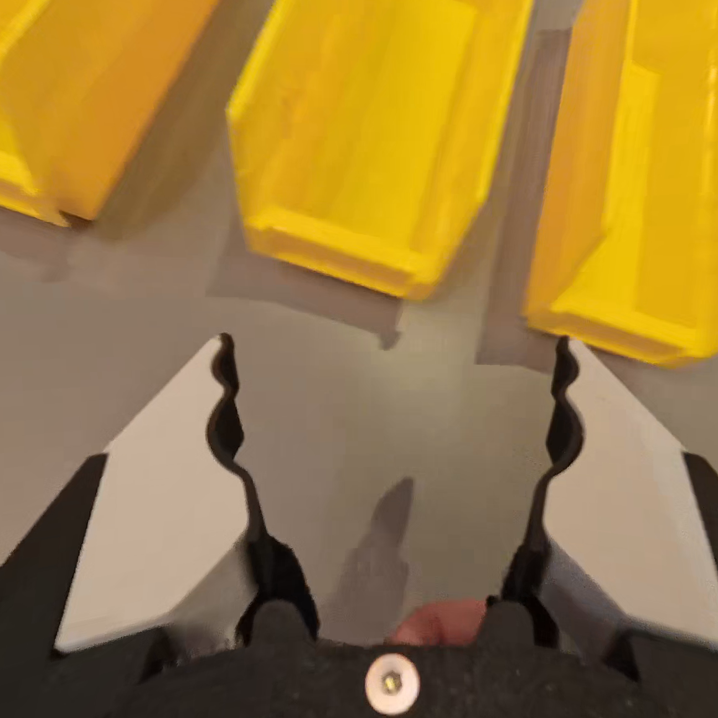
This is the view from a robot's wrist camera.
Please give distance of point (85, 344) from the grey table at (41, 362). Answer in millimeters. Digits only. 22
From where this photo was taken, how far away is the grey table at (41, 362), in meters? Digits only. 0.246
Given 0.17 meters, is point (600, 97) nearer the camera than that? No.
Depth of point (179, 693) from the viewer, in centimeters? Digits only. 4.9
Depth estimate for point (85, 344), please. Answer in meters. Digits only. 0.250
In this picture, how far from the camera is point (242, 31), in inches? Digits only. 12.6
